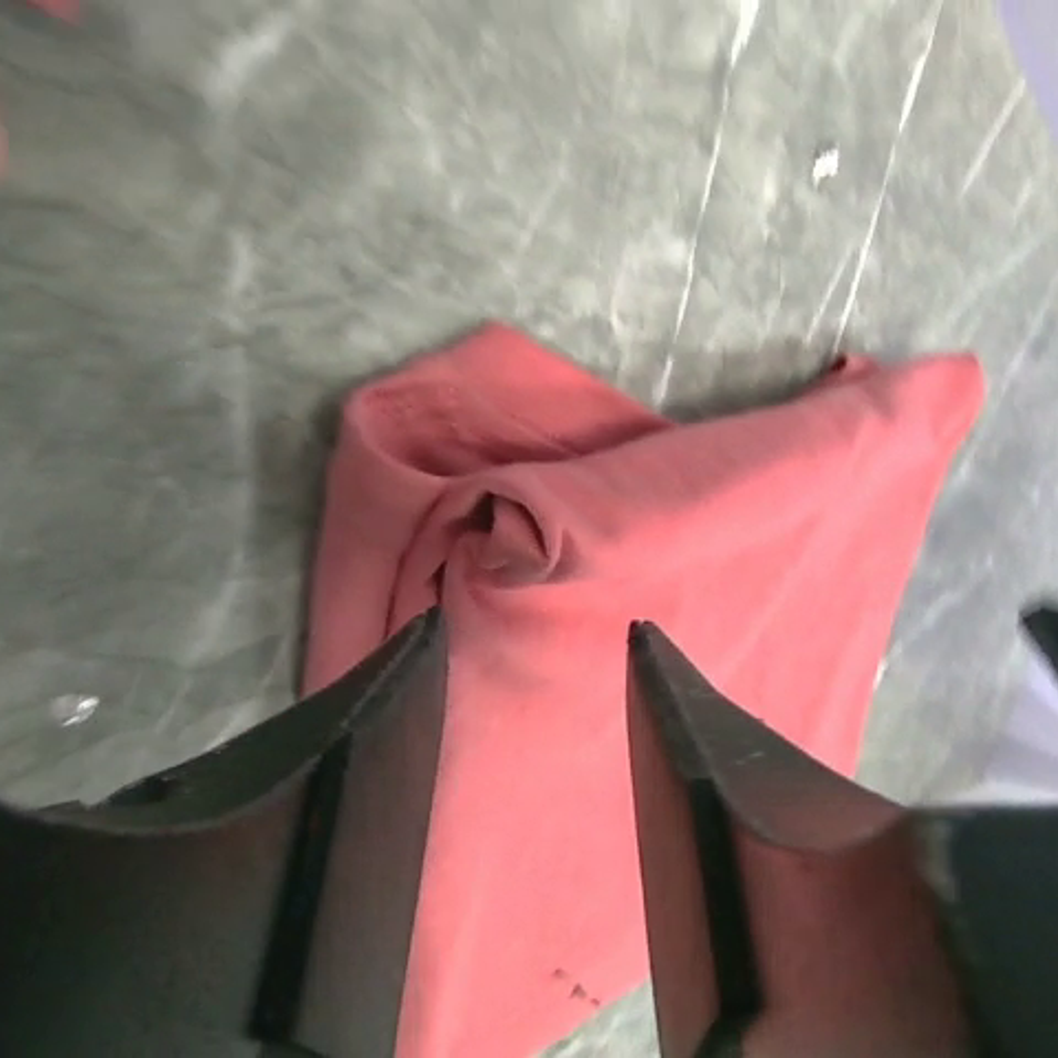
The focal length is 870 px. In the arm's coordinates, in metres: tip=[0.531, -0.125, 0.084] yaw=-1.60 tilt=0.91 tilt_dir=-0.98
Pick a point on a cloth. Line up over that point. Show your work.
Cloth: at (512, 494)
Spot straight below the gripper: (406, 569)
Gap right in the picture ≈ 0.016 m
Gap up in the picture ≈ 0.015 m
Picture right, in the arm's axes = (cos(yaw), sin(yaw)) = (cos(-1.60), sin(-1.60)) = (-0.029, -1.000)
Picture up, in the arm's axes = (-sin(yaw), cos(yaw)) = (1.000, -0.029)
Move = gap right × picture right + gap up × picture up = 0.016 × (-0.029, -1.000) + 0.015 × (1.000, -0.029) = (0.015, -0.016) m
New position = tip + move = (0.531, -0.125) + (0.015, -0.016) = (0.546, -0.141) m
Length of the move = √(0.015² + (-0.016)²) = 0.022 m
Lined up before the move (within 0.02 m)? 0.022 ≥ 0.02, so no
